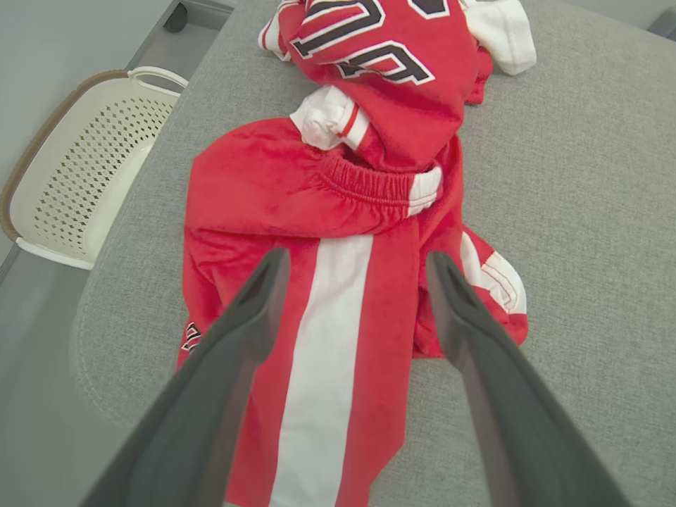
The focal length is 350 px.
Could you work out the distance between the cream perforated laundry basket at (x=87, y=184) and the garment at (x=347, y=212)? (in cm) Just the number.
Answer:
53.9
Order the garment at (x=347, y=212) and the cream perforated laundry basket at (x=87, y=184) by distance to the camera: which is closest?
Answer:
garment
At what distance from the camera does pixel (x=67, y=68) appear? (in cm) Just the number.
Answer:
48.4
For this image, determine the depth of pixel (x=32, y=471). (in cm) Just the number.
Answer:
44.0
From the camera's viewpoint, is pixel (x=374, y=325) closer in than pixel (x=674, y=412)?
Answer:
yes
